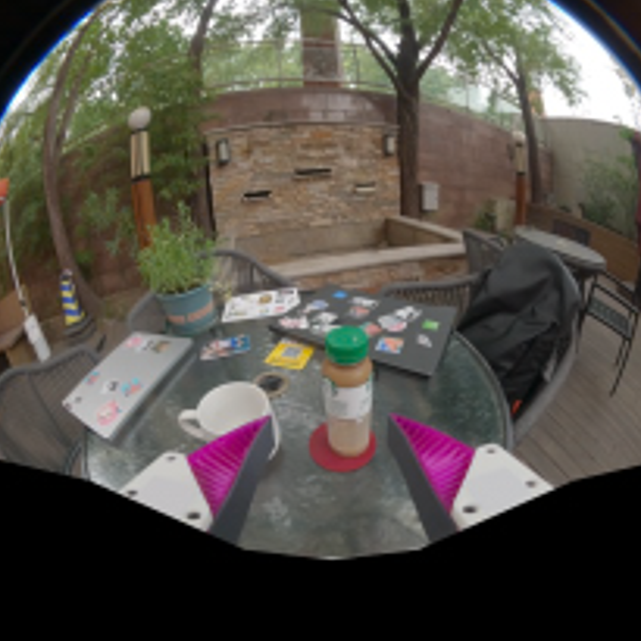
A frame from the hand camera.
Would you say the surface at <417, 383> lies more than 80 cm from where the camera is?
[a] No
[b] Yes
[a]
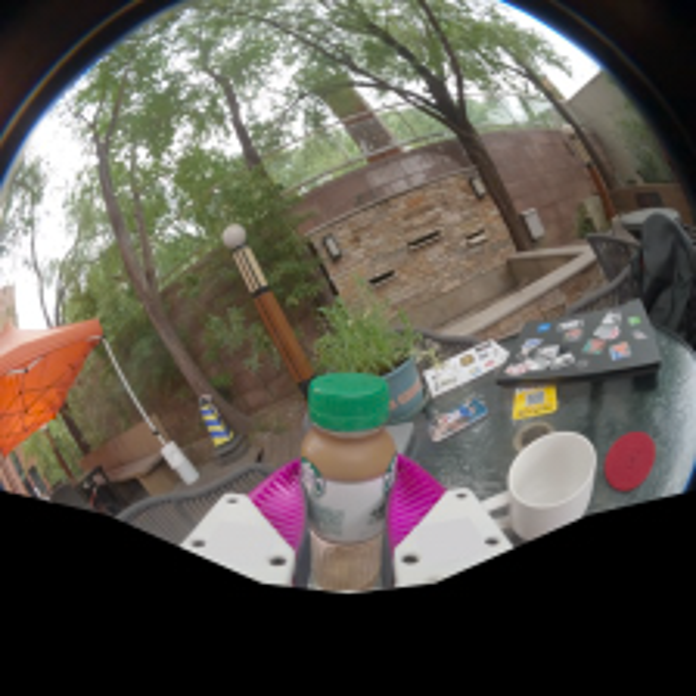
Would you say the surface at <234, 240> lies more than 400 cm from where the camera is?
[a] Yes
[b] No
[b]
